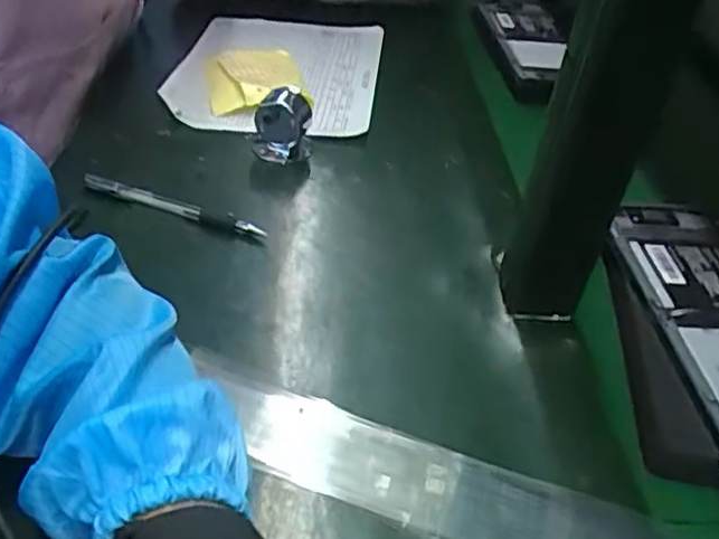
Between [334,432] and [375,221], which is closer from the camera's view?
[334,432]

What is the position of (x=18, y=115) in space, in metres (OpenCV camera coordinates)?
(-0.438, -0.198, 0.922)

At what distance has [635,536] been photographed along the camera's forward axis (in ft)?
1.20

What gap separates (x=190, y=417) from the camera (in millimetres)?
287

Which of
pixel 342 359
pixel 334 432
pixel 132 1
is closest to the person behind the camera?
pixel 334 432

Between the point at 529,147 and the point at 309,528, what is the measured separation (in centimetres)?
64.0

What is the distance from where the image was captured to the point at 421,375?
44.9cm

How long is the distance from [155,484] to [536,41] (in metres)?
0.80

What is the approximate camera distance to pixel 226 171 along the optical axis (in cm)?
63.3

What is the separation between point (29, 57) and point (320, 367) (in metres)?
0.67

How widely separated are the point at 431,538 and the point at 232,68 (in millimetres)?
574

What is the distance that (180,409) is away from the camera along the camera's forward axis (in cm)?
28.6

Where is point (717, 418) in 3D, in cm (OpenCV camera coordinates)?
(19.8, 8.3, 41.8)

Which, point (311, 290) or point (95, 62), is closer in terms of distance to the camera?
point (311, 290)

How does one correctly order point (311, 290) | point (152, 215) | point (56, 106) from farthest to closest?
point (56, 106), point (152, 215), point (311, 290)

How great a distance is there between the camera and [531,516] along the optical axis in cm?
36.7

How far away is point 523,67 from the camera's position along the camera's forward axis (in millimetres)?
850

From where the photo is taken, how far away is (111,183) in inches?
22.83

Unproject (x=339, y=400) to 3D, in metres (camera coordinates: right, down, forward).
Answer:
(-0.012, 0.076, 0.425)

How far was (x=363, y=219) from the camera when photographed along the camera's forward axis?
587 mm

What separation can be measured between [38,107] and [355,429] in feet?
2.33

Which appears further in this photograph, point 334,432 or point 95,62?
point 95,62

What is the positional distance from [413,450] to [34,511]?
0.19 metres
